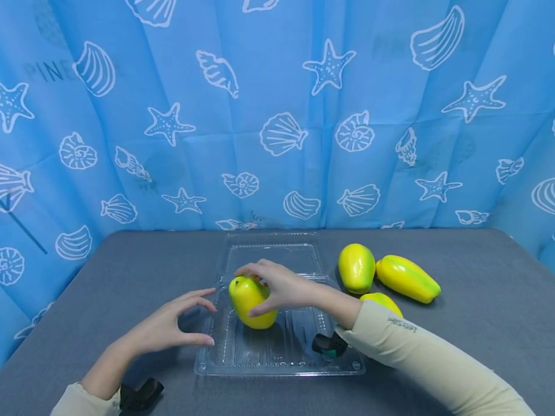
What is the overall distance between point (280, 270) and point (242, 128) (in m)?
0.329

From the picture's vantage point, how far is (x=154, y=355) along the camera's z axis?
43.5 centimetres

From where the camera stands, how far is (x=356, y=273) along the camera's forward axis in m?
0.522

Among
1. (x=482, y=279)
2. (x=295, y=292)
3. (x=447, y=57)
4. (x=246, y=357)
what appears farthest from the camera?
(x=482, y=279)

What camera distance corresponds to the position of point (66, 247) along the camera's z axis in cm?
57.4

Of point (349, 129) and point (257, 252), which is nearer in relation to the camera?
point (349, 129)

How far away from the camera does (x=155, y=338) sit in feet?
1.171

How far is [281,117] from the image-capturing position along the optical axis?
1.788 ft

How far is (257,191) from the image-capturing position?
2.150ft

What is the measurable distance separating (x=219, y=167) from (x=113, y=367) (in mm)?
433

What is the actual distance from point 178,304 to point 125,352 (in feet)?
0.299

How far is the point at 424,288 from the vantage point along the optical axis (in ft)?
1.625

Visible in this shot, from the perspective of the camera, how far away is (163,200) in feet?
2.182

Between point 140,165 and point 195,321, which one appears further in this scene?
point 140,165

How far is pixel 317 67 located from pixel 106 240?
0.666m

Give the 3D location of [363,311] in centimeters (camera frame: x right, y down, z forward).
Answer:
(10.4, 13.9, 34.2)

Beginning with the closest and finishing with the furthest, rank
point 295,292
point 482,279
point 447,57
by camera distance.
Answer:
point 295,292 < point 447,57 < point 482,279

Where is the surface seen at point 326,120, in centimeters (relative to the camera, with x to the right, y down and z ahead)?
(9.6, -19.1, 54.6)

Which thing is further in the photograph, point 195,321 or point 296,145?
point 296,145

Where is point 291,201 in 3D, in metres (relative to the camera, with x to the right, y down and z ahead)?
(0.032, -0.019, 0.663)

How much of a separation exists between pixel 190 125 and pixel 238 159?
126mm

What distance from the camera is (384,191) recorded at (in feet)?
2.134

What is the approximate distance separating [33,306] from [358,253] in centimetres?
63.5
